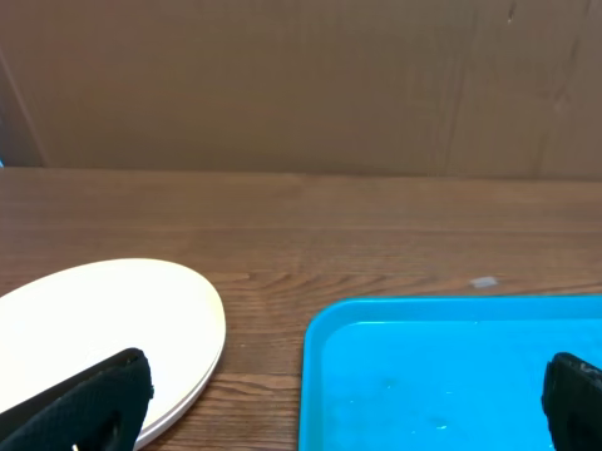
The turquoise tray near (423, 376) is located 22.1 cm from the end effector's fingertips.
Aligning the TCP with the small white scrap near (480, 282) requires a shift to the right.
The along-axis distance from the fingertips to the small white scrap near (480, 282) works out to 26.4 cm.
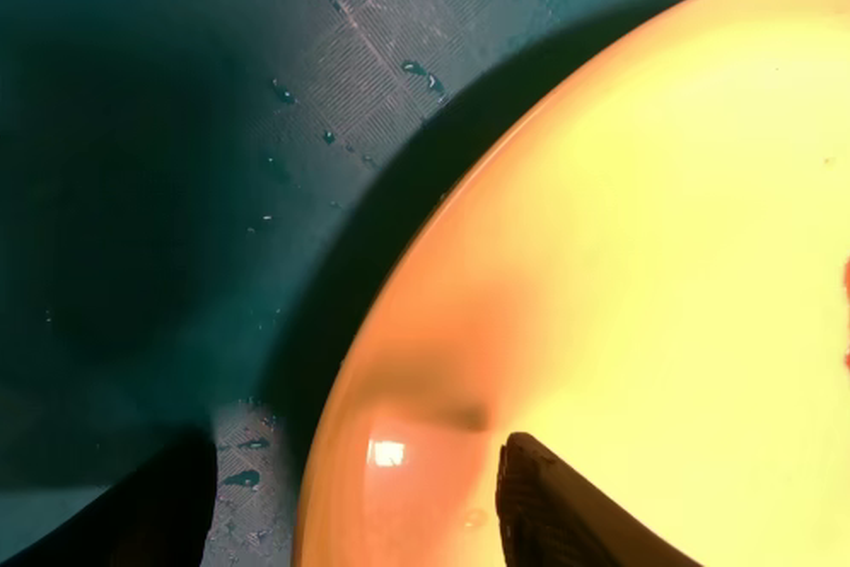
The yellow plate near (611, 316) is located 5.5 cm from the end effector's fingertips.
